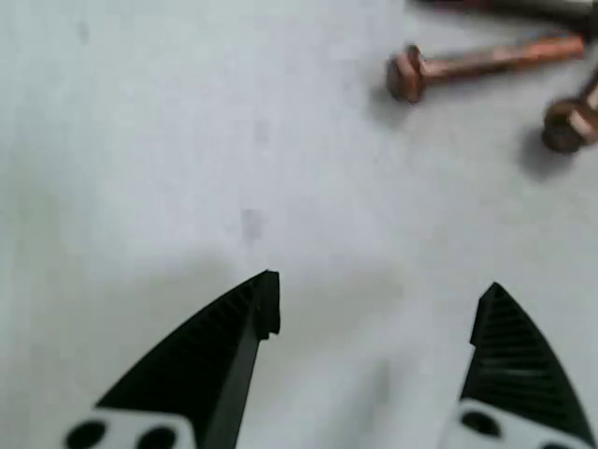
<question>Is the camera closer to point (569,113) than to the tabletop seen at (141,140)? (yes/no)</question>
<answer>yes</answer>
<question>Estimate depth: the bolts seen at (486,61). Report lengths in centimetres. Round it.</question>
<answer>About 16 centimetres.</answer>
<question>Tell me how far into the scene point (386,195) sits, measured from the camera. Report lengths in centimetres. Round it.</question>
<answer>Looks like 16 centimetres.</answer>
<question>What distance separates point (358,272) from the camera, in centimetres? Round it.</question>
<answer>The depth is 15 centimetres.</answer>
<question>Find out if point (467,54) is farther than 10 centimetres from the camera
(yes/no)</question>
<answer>yes</answer>
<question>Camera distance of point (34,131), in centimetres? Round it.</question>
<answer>About 17 centimetres from the camera.</answer>
